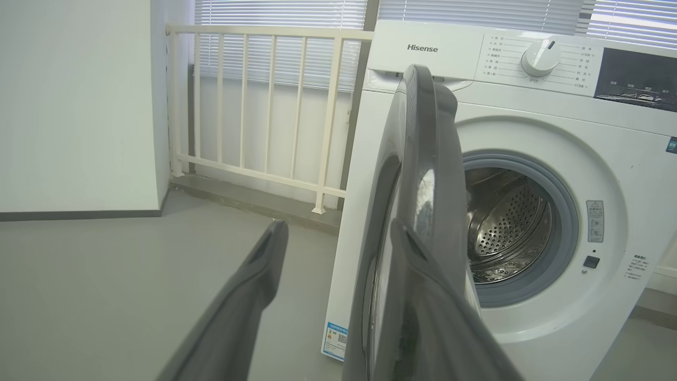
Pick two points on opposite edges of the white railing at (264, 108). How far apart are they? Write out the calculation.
Actual size ~ 86.0 cm
Edge pixels: (260, 179), (270, 26)
Size in the image = sqrt((270 - 260)**2 + (179 - 26)**2) = 153 px
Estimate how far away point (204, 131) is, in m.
1.656
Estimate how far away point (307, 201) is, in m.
1.654
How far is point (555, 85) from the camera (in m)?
0.419
